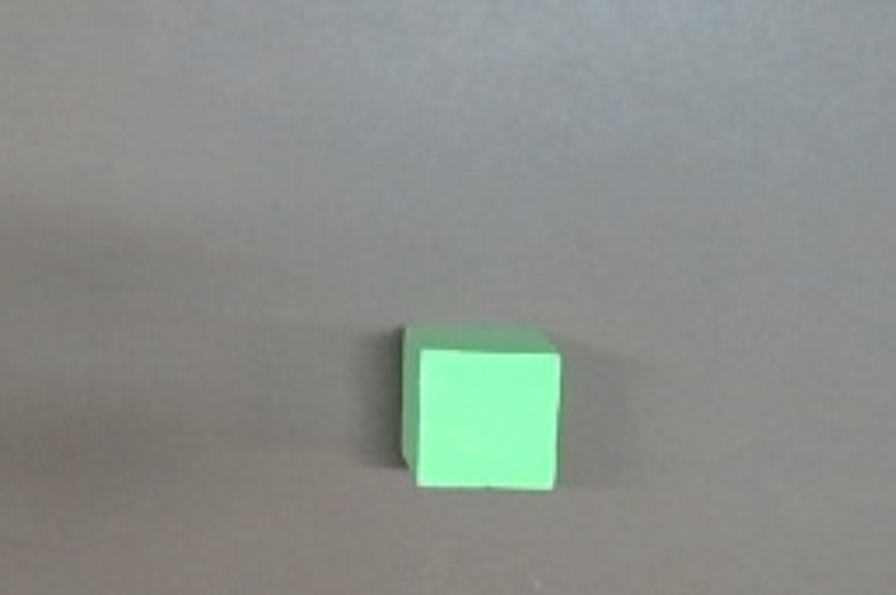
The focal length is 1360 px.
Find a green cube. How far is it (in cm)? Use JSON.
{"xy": [481, 386], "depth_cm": 56.8}
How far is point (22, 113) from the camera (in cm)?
61.0
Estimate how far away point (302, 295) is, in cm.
62.2
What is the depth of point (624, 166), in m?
0.612
